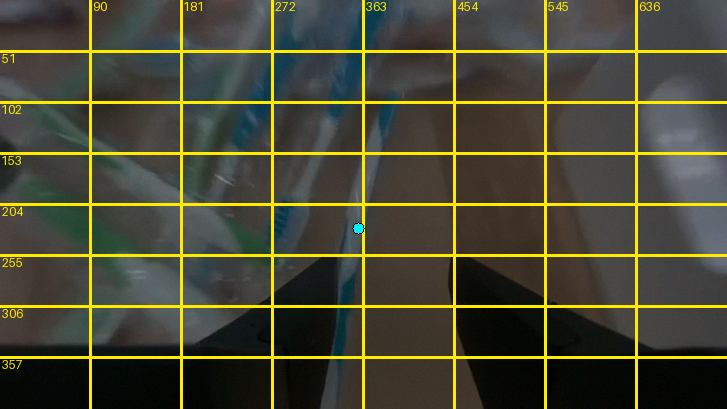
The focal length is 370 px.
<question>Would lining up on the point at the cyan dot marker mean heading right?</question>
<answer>No</answer>
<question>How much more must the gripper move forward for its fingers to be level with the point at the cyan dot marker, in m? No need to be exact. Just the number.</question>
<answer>0.04</answer>
